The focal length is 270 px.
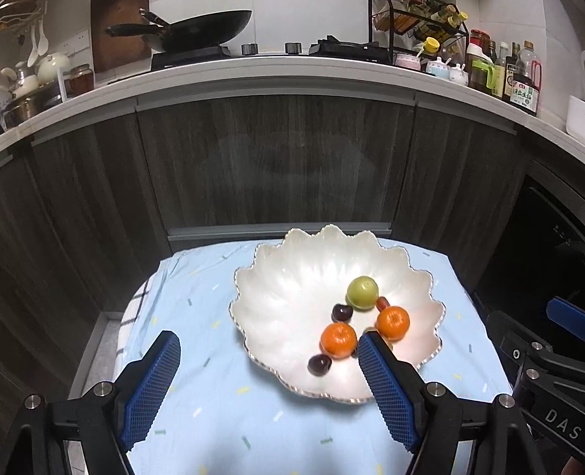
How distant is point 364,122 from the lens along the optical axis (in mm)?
526

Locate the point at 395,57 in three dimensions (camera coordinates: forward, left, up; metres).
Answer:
(0.707, -0.350, 0.596)

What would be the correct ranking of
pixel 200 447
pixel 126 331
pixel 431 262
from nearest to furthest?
pixel 200 447
pixel 126 331
pixel 431 262

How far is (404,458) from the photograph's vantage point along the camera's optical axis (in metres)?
0.213

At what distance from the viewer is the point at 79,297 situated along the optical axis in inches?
27.38

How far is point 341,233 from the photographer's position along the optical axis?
1.461 feet

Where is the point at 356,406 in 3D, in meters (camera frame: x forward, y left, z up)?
(0.274, -0.081, -0.199)

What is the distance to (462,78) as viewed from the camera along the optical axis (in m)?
0.665

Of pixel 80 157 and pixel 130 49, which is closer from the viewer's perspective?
pixel 80 157

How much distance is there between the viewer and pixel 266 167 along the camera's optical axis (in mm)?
573

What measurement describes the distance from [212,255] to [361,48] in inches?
25.75

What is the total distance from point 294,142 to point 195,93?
0.747 feet

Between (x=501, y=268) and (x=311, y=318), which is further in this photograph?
(x=501, y=268)

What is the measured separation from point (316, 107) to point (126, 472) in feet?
1.870

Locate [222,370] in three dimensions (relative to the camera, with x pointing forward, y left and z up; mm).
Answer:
(306, 86, -167)

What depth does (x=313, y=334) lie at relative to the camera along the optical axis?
35.5 centimetres

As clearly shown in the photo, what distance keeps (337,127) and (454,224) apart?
452 mm

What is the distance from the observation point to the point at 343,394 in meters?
0.271

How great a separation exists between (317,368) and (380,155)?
0.469 meters

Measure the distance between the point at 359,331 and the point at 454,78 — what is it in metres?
0.872

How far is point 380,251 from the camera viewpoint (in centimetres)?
42.6

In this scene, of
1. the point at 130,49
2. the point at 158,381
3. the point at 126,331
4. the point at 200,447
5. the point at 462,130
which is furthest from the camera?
the point at 130,49

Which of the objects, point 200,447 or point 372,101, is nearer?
point 200,447
